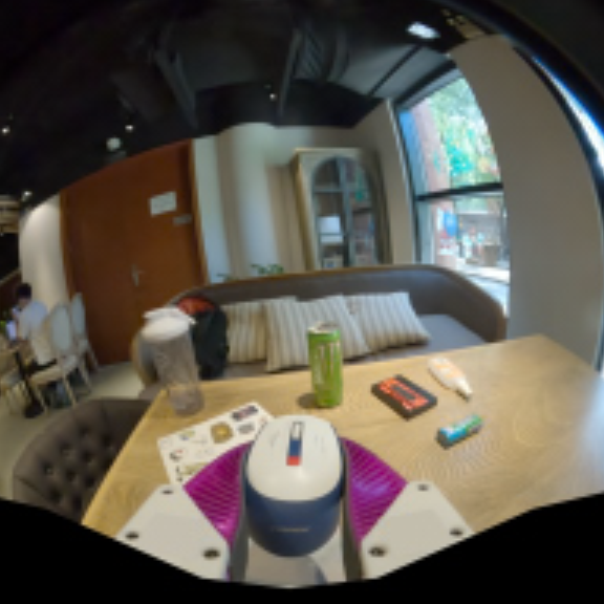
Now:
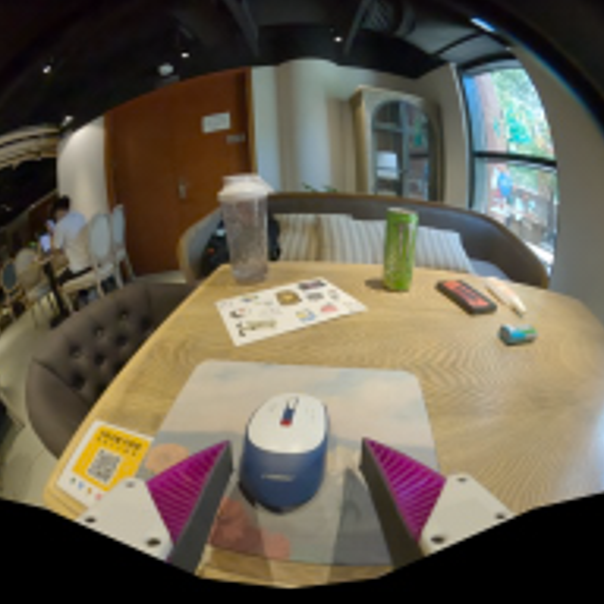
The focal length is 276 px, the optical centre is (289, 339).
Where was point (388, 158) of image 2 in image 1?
[331, 222]
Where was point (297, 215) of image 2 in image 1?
[243, 304]
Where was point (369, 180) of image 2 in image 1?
[314, 249]
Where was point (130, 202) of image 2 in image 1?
[88, 290]
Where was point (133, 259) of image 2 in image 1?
[96, 349]
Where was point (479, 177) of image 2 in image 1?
[424, 222]
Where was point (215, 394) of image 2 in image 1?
hidden
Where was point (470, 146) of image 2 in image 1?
[411, 191]
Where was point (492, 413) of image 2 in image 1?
hidden
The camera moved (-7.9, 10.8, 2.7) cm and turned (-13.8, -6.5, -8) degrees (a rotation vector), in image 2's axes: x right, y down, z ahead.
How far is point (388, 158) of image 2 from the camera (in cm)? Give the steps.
Match in image 1: (331, 222)
Lens distortion: too large to triangulate
Depth ~ 202.6 cm
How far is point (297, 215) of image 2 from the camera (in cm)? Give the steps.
Match in image 1: (243, 304)
Lens distortion: too large to triangulate
Depth ~ 141.0 cm
